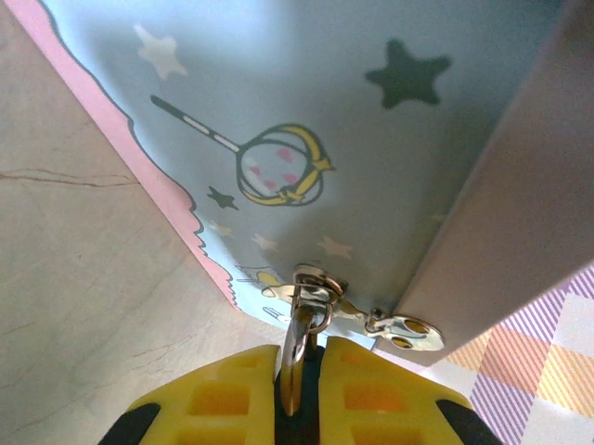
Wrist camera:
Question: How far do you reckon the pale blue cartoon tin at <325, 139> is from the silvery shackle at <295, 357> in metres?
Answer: Around 0.048 m.

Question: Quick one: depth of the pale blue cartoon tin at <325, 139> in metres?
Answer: Around 0.045 m.

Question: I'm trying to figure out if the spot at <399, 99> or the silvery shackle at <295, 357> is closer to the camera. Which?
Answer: The spot at <399, 99>.

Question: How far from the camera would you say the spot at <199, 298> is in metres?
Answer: Around 0.125 m.

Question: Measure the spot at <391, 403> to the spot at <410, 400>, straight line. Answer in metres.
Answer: Around 0.006 m.

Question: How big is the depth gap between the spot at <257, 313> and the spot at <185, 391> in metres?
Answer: Around 0.076 m.

